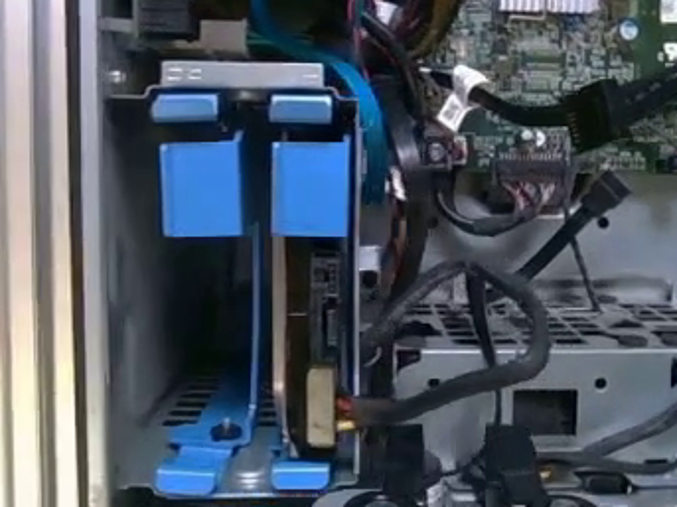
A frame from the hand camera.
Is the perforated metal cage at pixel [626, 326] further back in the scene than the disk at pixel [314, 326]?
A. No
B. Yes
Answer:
B
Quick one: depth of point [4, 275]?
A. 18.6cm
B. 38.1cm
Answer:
B
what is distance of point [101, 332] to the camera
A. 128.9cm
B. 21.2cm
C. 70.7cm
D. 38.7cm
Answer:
B
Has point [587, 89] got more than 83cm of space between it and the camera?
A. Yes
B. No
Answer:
B
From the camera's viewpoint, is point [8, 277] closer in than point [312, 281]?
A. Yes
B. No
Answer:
B
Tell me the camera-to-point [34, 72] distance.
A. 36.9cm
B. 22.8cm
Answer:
A
